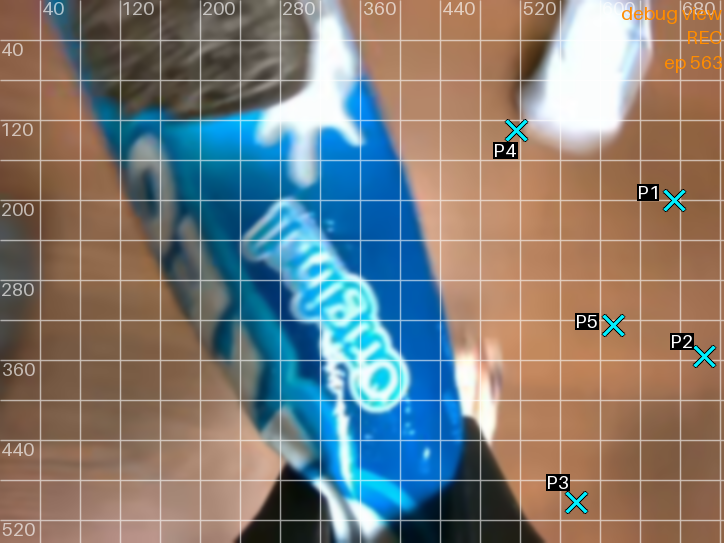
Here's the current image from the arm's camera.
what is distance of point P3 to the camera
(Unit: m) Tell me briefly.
0.519 m, roughly.
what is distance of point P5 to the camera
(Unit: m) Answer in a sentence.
The camera is 0.543 m from point P5.
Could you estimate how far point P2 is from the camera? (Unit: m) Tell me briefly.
Roughly 0.570 m from the viewpoint.
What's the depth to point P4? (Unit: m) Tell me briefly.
Estimated at 0.530 m.
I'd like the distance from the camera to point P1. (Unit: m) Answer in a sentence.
I'd estimate 0.574 m.
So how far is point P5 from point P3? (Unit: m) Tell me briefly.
About 0.199 m apart.
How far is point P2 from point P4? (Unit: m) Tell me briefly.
About 0.358 m, straight-line.
